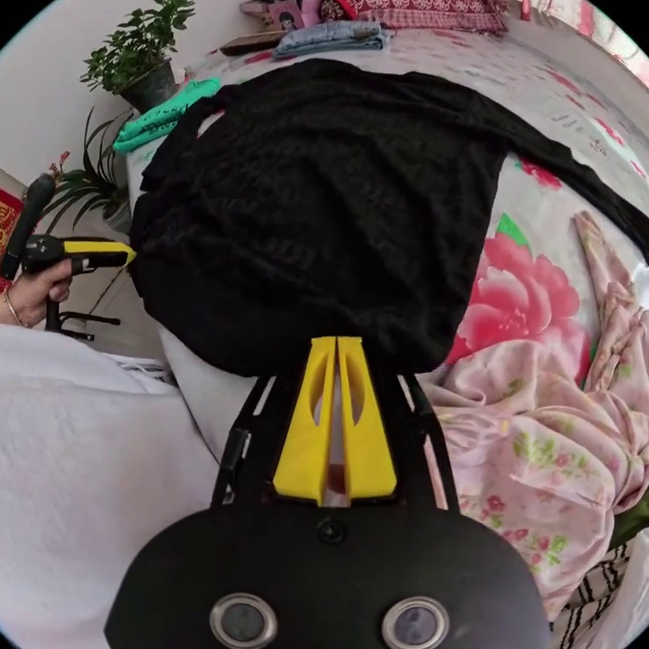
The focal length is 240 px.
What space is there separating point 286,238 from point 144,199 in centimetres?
37.9

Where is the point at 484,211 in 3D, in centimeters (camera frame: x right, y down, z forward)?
(21.8, -16.0, 27.2)

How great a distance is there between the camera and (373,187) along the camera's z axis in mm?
313

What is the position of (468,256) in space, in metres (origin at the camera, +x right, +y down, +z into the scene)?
(0.172, -0.084, 0.256)

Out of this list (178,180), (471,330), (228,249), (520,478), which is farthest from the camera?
(178,180)

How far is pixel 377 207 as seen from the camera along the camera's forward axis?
301mm

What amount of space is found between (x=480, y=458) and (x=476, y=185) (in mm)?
353

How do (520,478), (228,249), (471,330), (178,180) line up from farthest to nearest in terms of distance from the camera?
(178,180)
(228,249)
(471,330)
(520,478)

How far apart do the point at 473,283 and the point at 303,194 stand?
0.263 meters

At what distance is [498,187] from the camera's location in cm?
29.5

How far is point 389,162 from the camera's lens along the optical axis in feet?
1.039

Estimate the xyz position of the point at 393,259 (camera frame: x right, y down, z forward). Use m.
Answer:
(0.081, -0.077, 0.272)

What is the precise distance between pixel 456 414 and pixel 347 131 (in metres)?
0.461

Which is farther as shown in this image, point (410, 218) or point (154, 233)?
point (154, 233)

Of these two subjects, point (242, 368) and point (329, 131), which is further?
point (329, 131)

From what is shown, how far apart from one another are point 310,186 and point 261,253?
0.430ft

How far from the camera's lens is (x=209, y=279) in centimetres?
31.4

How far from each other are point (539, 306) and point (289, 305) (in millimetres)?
321

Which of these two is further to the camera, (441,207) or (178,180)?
(178,180)

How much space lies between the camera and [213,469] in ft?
0.846

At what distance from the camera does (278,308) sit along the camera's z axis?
11.33 inches

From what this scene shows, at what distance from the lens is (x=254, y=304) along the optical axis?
0.295 m

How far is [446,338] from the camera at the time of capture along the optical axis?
0.234 m
